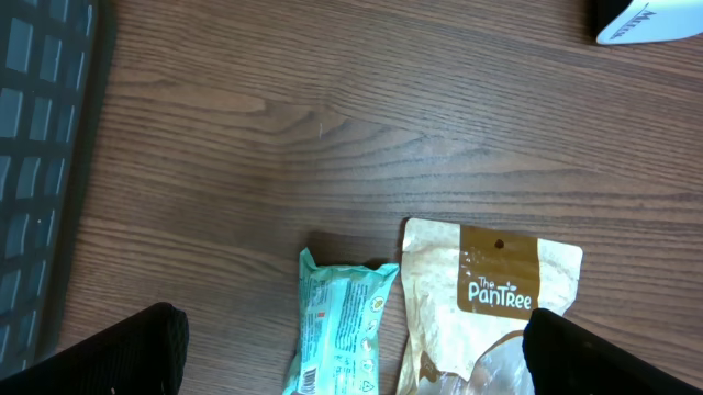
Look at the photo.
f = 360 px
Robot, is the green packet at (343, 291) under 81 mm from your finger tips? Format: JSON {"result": false}
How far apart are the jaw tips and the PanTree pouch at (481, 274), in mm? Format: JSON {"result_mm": 207}
